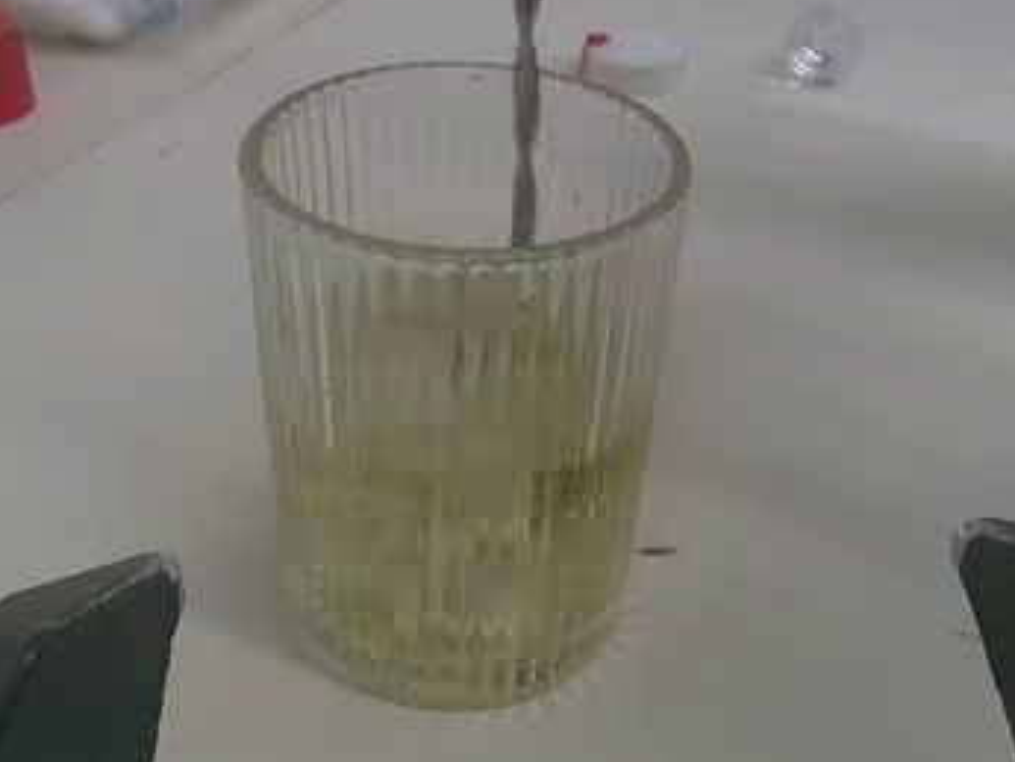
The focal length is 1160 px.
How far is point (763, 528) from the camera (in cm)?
23.7
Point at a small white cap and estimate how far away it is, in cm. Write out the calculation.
Location: (645, 66)
Endpoints: (582, 54), (684, 71)
Size in the image = √((684 − 582)² + (71 − 54)²) = 103 px
Real size ≈ 3.7 cm
Distance = focal length × real size / size in the image = 1160 × 3.7 / 103 = 41.7 cm
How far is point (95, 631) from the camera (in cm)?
8.1
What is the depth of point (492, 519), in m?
0.18
